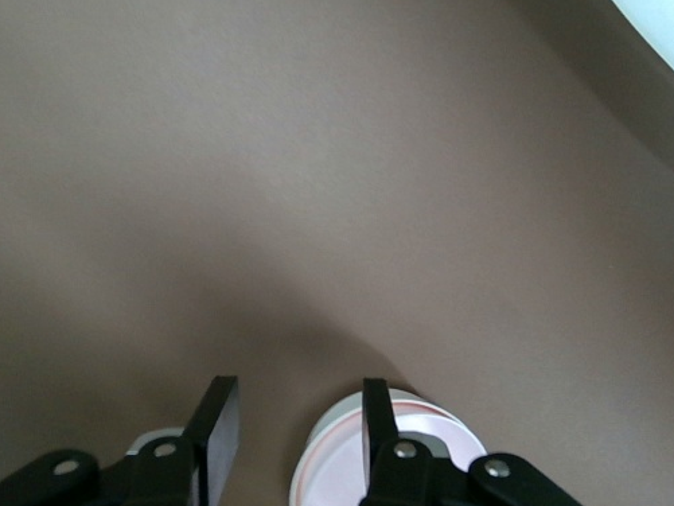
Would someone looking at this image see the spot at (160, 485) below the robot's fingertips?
yes
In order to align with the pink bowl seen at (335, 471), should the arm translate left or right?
right
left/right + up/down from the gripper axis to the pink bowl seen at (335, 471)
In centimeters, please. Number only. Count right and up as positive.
(1.2, -10.7)
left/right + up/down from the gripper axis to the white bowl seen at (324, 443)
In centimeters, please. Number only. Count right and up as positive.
(0.5, -9.3)
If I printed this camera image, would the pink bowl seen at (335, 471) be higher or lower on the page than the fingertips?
lower
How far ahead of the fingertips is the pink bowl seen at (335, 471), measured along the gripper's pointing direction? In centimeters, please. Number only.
13.7
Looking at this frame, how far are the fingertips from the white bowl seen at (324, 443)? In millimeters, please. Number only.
171
